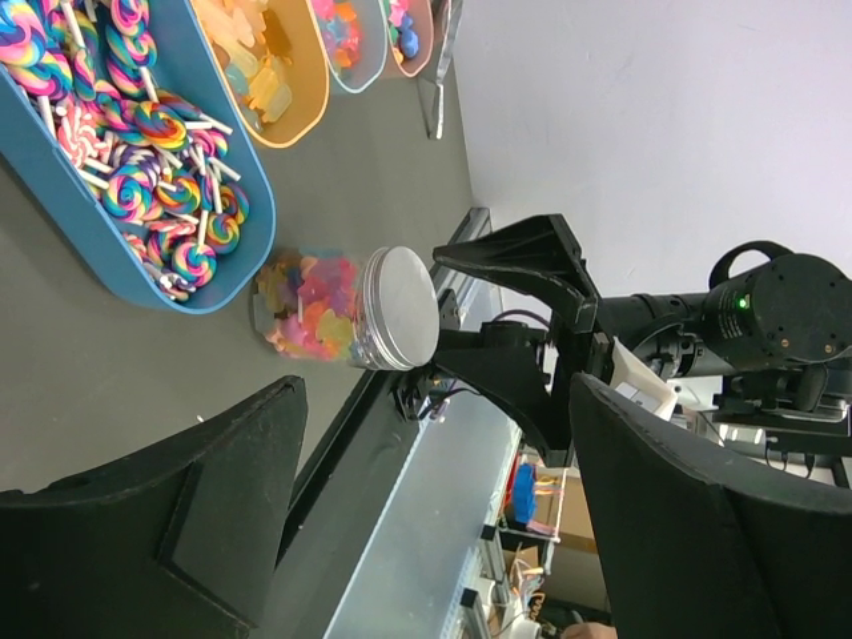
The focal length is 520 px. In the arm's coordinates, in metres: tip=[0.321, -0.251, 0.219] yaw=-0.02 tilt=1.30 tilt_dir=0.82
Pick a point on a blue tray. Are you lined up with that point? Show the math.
Blue tray: pixel (184, 69)
Where the gripper would land if it went straight down: (17, 353)
Offset right in the picture: about 0.067 m
Offset up in the picture: about 0.143 m
Picture right, in the arm's axes = (cos(yaw), sin(yaw)) = (cos(-0.02), sin(-0.02)) = (1.000, -0.020)
Picture up, in the arm's axes = (-sin(yaw), cos(yaw)) = (0.020, 1.000)
Move = offset right * picture right + offset up * picture up = 0.067 * (1.000, -0.020) + 0.143 * (0.020, 1.000) = (0.070, 0.142) m
Goal = tip + move = (0.321, -0.251) + (0.070, 0.142) = (0.391, -0.109) m
Distance to move = sqrt(0.070^2 + 0.142^2) = 0.158 m
Lined up (within 0.02 m)? 0.158 >= 0.02, so no
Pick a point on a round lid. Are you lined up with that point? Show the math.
Round lid: pixel (406, 302)
Where the gripper would land if it went straight down: (17, 353)
Offset right in the picture: about 0.184 m
Offset up in the picture: about 0.018 m
Picture right, in the arm's axes = (cos(yaw), sin(yaw)) = (cos(-0.02), sin(-0.02)) = (1.000, -0.020)
Picture up, in the arm's axes = (-sin(yaw), cos(yaw)) = (0.020, 1.000)
Move = offset right * picture right + offset up * picture up = 0.184 * (1.000, -0.020) + 0.018 * (0.020, 1.000) = (0.184, 0.014) m
Goal = tip + move = (0.321, -0.251) + (0.184, 0.014) = (0.505, -0.237) m
Distance to move = sqrt(0.184^2 + 0.014^2) = 0.185 m
Lined up (within 0.02 m)? 0.185 >= 0.02, so no
